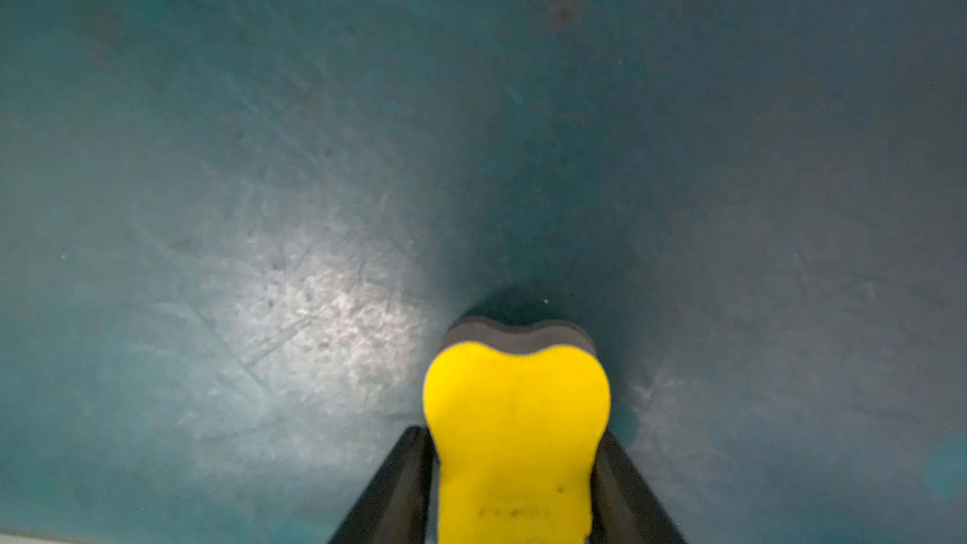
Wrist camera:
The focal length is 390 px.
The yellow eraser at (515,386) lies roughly 3.0 cm from the fingertips.
